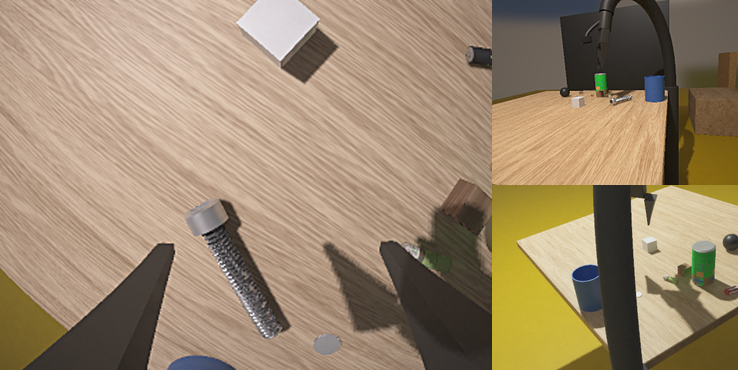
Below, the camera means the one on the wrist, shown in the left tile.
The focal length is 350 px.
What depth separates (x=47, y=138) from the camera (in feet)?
0.936

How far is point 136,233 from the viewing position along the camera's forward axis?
0.293 meters

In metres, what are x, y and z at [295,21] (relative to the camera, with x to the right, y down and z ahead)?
(0.032, -0.106, 0.206)

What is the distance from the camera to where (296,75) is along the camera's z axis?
251 mm

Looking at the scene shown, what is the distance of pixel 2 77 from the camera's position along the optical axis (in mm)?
279

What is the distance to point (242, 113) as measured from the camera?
0.262 m

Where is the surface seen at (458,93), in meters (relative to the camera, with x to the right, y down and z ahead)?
(0.173, -0.071, 0.239)

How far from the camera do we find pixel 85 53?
0.265 m

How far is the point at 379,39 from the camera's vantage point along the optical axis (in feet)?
0.780

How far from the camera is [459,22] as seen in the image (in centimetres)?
22.6

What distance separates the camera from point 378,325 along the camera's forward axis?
28.7 cm
